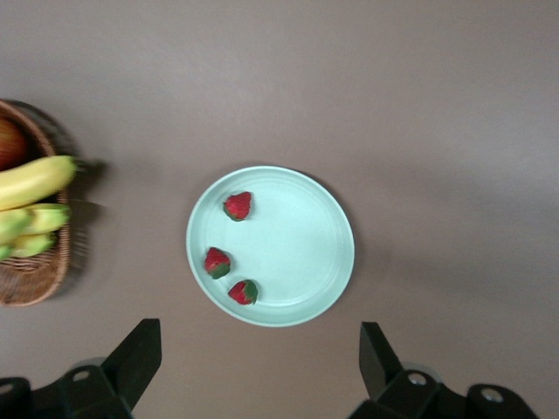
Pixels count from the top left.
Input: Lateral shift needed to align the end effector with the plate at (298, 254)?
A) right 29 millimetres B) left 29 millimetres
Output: A) right 29 millimetres
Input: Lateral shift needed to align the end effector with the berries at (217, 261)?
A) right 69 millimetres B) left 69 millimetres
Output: B) left 69 millimetres
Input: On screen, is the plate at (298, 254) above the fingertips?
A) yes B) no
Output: A) yes
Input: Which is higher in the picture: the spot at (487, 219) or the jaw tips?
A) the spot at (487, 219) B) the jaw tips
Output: A) the spot at (487, 219)
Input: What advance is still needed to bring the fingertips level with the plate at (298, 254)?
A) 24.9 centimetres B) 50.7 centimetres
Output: A) 24.9 centimetres
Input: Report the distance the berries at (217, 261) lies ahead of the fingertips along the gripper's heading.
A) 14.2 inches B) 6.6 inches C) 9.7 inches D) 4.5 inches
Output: C) 9.7 inches
